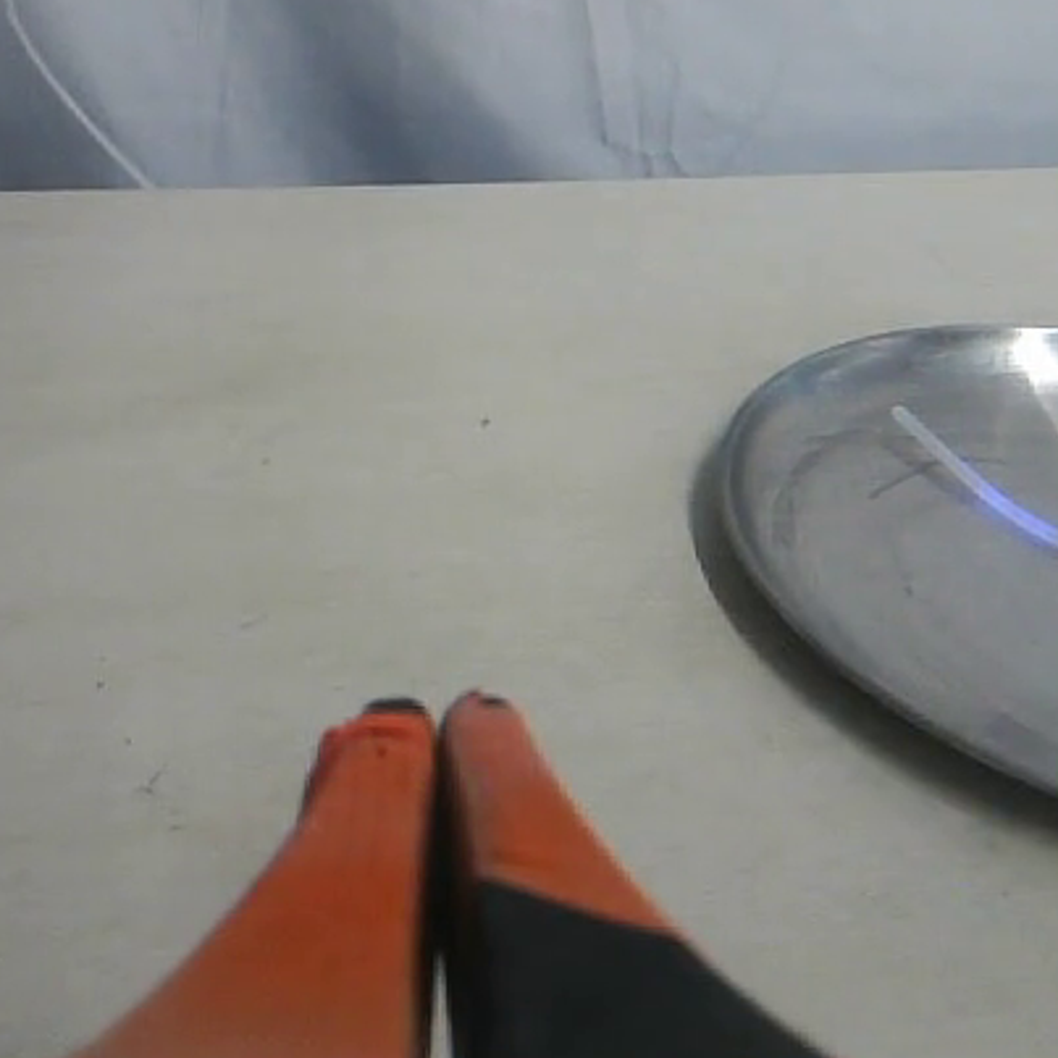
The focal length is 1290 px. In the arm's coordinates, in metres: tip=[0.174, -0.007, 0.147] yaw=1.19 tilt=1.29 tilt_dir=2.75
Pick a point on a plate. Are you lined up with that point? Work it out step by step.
Plate: pixel (817, 581)
Going straight down, the gripper lands: below the image
Error right in the image: about 0.127 m
Error up in the image: about 0.218 m
Image right, in the arm's axes = (cos(yaw), sin(yaw)) = (cos(1.19), sin(1.19)) = (0.372, 0.928)
Image up, in the arm's axes = (-sin(yaw), cos(yaw)) = (-0.928, 0.372)
Move = error right * image right + error up * image up = 0.127 * (0.372, 0.928) + 0.218 * (-0.928, 0.372) = (-0.155, 0.199) m
New position = tip + move = (0.174, -0.007) + (-0.155, 0.199) = (0.019, 0.192) m
Length of the move = sqrt((-0.155)^2 + 0.199^2) = 0.252 m
Lined up (within 0.02 m)? 0.252 >= 0.02, so no
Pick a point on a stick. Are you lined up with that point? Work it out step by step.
Stick: pixel (1056, 536)
Going straight down, the gripper lands: below the image
Error right in the image: about 0.210 m
Error up in the image: about 0.242 m
Image right, in the arm's axes = (cos(yaw), sin(yaw)) = (cos(1.19), sin(1.19)) = (0.372, 0.928)
Image up, in the arm's axes = (-sin(yaw), cos(yaw)) = (-0.928, 0.372)
Move = error right * image right + error up * image up = 0.210 * (0.372, 0.928) + 0.242 * (-0.928, 0.372) = (-0.146, 0.285) m
New position = tip + move = (0.174, -0.007) + (-0.146, 0.285) = (0.028, 0.278) m
Length of the move = sqrt((-0.146)^2 + 0.285^2) = 0.320 m
Lined up (within 0.02 m)? 0.320 >= 0.02, so no
